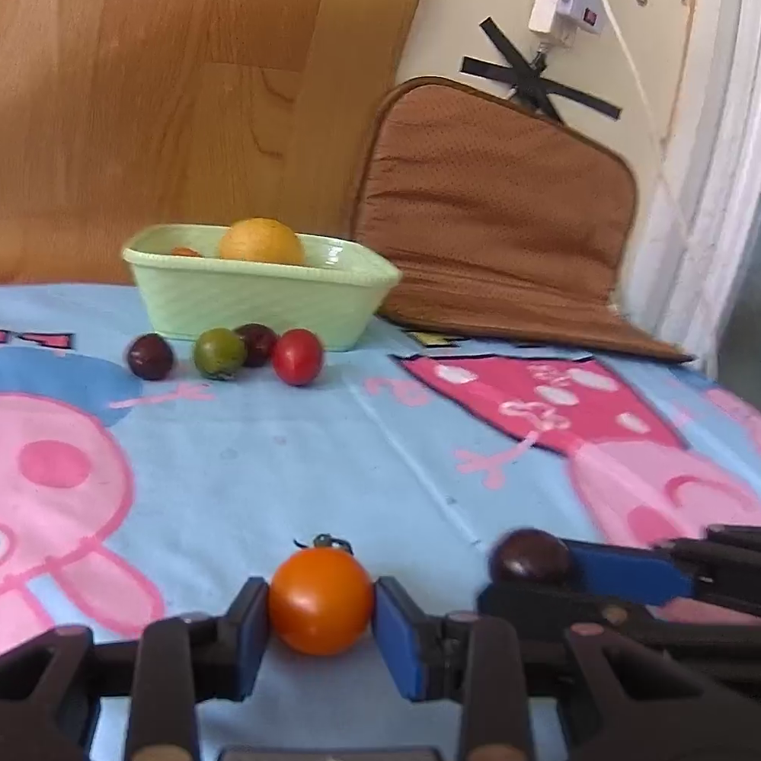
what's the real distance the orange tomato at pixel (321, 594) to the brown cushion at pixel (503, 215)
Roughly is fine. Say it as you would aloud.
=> five hundred seventeen millimetres
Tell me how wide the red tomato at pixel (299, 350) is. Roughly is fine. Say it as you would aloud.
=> twenty-six millimetres
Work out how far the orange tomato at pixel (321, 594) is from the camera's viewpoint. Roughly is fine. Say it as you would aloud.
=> one hundred thirty-eight millimetres
